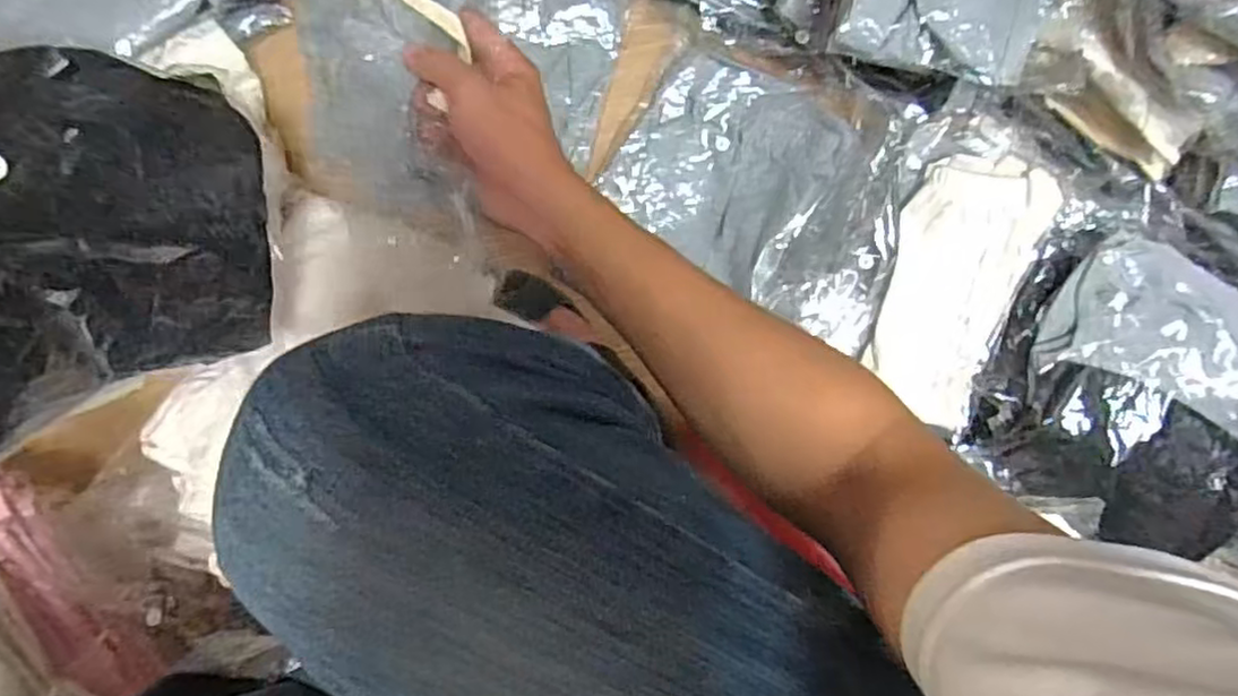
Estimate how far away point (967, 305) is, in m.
0.683
